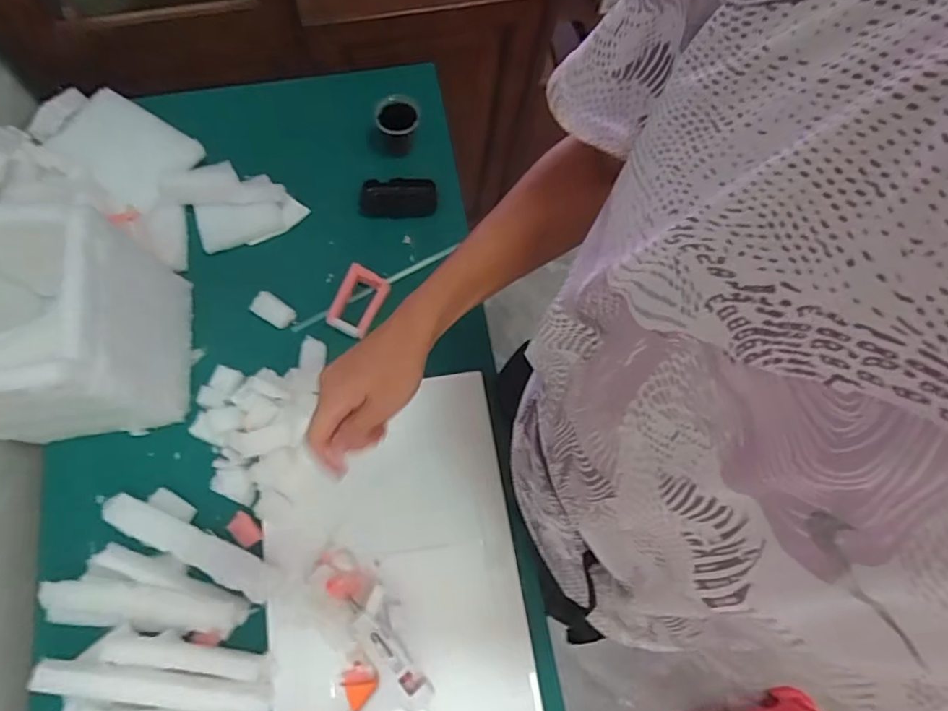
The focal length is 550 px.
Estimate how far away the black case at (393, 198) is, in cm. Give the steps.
Endpoints: (358, 198), (438, 198)
Physical span: about 11.9 cm
Span in the image = 438 - 358 = 80 px
Distance = focal length * physical span / span in the image = 550 * 11.9 / 80 = 81.8 cm
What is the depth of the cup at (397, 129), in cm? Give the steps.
Endpoints: (396, 95), (396, 156)
Physical span: about 9.1 cm
Span in the image = 156 - 95 = 61 px
Distance = focal length * physical span / span in the image = 550 * 9.1 / 61 = 82.0 cm
